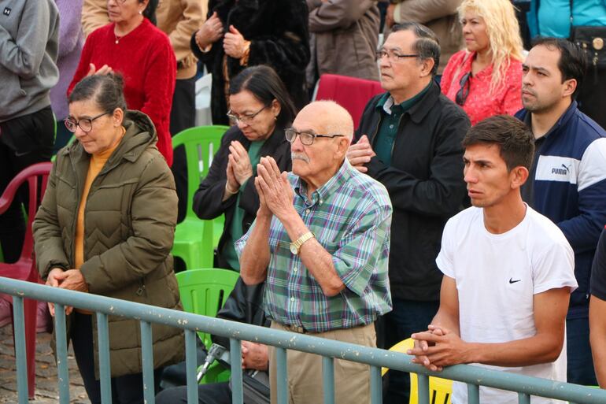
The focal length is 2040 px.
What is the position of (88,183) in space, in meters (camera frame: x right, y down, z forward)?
(-1.00, -0.09, 9.51)

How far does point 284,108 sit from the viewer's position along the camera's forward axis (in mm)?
10250

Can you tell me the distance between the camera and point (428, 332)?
20.8 feet

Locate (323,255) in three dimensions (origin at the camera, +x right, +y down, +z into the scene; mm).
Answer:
(77, 197, 7504)

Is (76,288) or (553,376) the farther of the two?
(76,288)

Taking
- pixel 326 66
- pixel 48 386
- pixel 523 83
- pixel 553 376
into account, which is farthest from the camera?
pixel 326 66

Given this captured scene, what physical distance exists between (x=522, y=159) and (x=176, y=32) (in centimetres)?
848

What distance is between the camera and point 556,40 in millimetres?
9352

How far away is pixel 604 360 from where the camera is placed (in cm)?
675

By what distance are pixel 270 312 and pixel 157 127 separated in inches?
182

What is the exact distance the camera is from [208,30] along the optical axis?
13664mm

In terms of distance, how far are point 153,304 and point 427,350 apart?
11.9 ft

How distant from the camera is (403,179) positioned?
9336 mm

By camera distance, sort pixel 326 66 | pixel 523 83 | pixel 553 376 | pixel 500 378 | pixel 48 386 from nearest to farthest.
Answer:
pixel 500 378, pixel 553 376, pixel 523 83, pixel 48 386, pixel 326 66

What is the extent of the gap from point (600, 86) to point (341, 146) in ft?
17.7

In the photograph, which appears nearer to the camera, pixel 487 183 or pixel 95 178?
pixel 487 183

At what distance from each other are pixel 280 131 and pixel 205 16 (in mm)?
5515

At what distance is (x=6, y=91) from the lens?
1316 cm

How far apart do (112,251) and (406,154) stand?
145 centimetres

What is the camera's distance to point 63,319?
742 cm

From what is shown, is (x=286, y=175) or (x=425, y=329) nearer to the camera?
(x=286, y=175)

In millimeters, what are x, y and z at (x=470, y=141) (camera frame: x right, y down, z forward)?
(594, -215, 7242)

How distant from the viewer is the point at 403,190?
930cm
